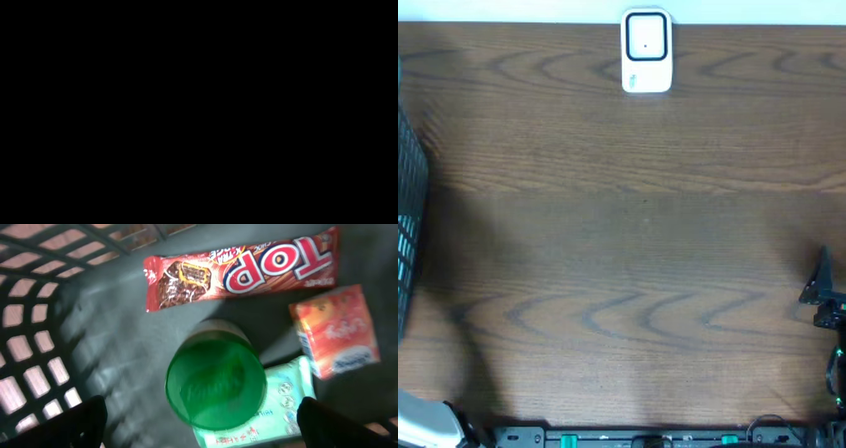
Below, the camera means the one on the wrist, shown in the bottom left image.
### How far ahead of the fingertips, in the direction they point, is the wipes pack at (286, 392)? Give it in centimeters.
Around 7.7 cm forward.

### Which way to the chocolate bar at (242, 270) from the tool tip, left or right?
From what I can see, right.

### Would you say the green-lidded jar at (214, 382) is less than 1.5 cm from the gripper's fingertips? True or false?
False

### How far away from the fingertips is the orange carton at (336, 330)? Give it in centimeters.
I estimate 14.4 cm.

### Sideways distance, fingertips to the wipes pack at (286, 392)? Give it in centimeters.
Estimate: 8.2 cm to the right.

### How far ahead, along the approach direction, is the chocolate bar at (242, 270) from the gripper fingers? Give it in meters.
About 0.115 m.

